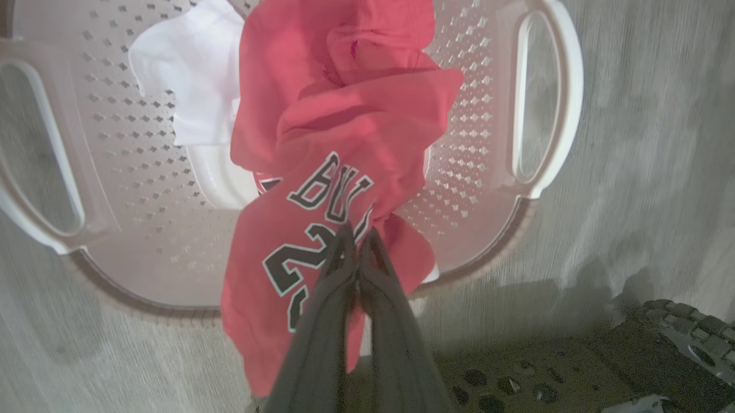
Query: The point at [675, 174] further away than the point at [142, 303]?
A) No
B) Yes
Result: B
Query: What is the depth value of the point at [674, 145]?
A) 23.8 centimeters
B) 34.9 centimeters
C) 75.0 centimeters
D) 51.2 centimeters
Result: B
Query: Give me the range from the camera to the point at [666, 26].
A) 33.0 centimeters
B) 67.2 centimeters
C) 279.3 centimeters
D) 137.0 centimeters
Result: A
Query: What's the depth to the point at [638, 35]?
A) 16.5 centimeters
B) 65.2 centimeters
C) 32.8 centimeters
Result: C
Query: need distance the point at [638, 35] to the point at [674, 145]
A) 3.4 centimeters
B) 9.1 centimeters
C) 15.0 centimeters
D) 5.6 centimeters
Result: C
